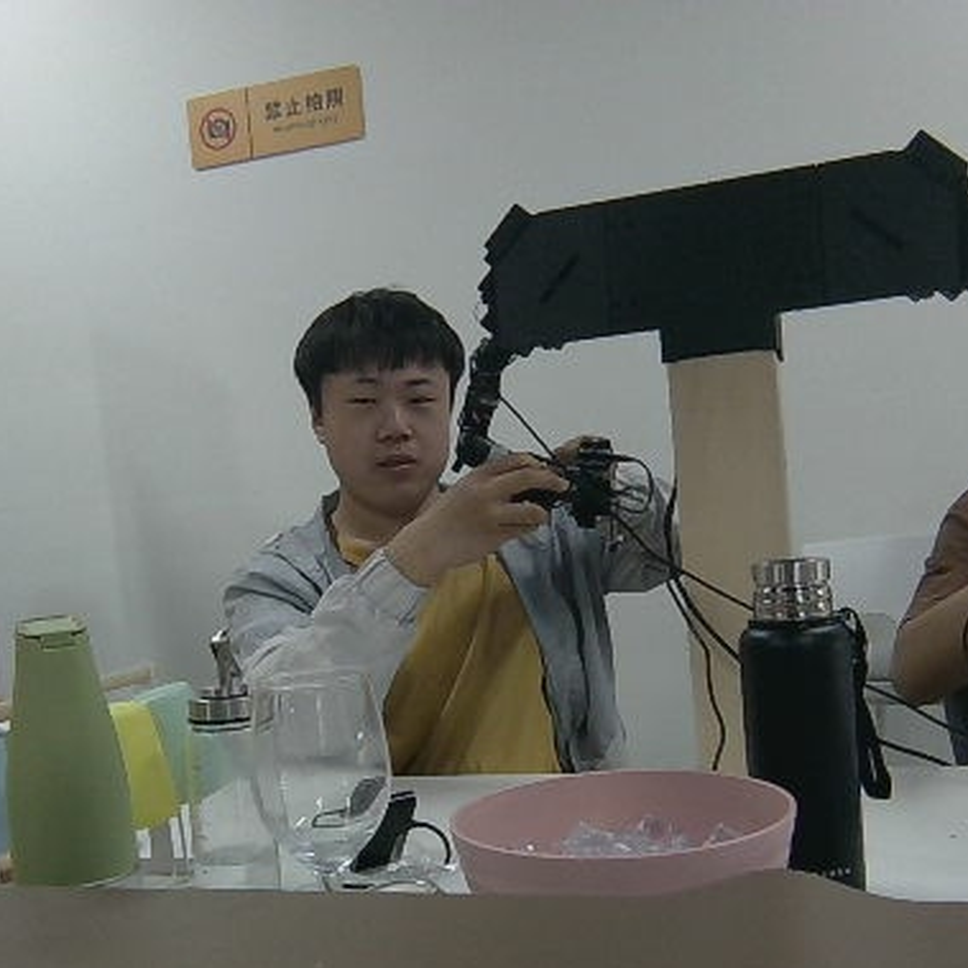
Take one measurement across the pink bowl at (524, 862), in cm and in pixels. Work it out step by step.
Actual span ≈ 18.9 cm
Edges: (453, 833), (790, 833)
Span in pixels = 790 - 453 = 337 px
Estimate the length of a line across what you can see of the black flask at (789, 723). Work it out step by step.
Actual span ≈ 6.7 cm
Edges: (744, 726), (854, 721)
Span in pixels = sqrt((854 - 744)^2 + (726 - 721)^2) = 110 px
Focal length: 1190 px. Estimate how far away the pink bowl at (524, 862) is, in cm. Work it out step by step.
Distance = focal length * actual span / span in pixels = 1190 * 18.9 / 337 = 66.7 cm
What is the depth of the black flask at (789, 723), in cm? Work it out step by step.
Distance = focal length * actual span / span in pixels = 1190 * 6.7 / 110 = 72.5 cm
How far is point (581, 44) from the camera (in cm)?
234.6
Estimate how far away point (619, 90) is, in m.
2.336
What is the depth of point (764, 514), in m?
1.062
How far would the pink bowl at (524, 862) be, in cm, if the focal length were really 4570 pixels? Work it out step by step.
Distance = focal length * actual span / span in pixels = 4570 * 18.9 / 337 = 256.3 cm
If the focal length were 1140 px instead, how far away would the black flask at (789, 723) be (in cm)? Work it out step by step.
Distance = focal length * actual span / span in pixels = 1140 * 6.7 / 110 = 69.4 cm
